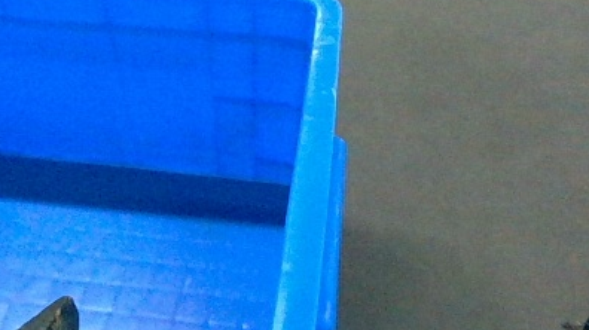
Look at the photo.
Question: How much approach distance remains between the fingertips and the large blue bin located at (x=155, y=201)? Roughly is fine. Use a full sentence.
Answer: In the gripper's forward direction, the gap from the tips to the large blue bin located at (x=155, y=201) measures 29 cm.

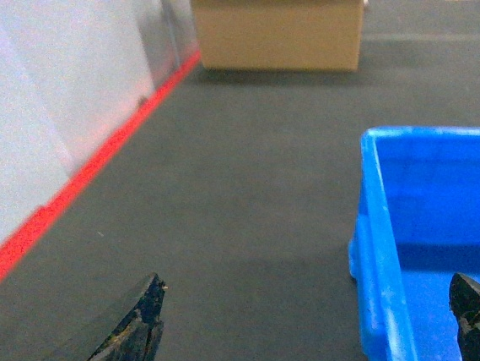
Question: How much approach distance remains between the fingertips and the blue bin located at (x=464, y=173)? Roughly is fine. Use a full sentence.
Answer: In the gripper's forward direction, the gap from the tips to the blue bin located at (x=464, y=173) measures 25 cm.

